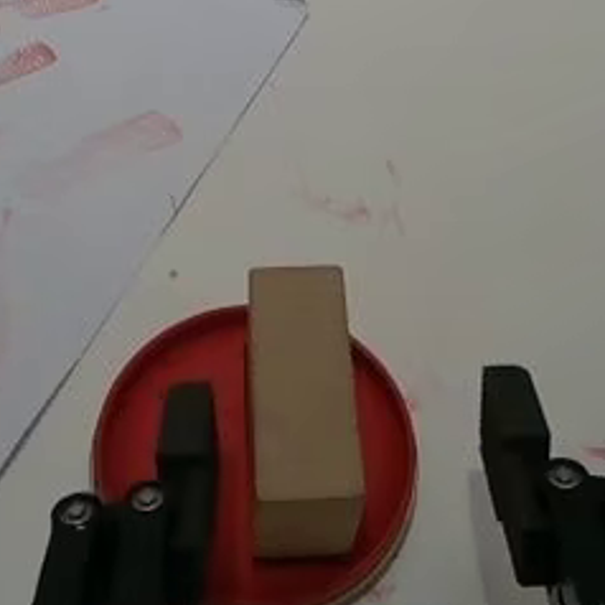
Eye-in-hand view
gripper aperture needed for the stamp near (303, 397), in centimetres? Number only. 1.8
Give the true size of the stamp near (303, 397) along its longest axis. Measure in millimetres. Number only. 53
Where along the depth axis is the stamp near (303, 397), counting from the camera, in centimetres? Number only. 17.7
